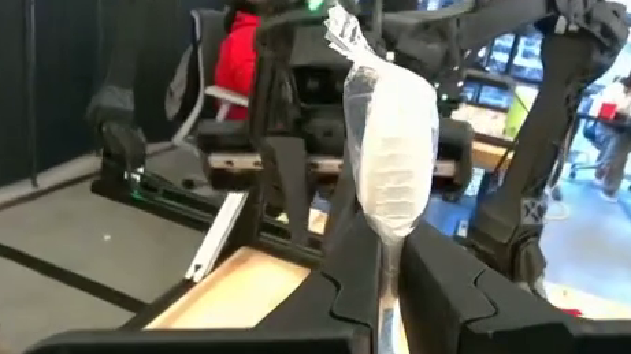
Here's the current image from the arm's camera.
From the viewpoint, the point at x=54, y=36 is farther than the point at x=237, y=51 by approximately 31.6 cm.
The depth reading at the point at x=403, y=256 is 8.9 cm.
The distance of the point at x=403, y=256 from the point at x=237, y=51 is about 208.8 cm.
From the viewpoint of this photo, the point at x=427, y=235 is 8.9 cm away.
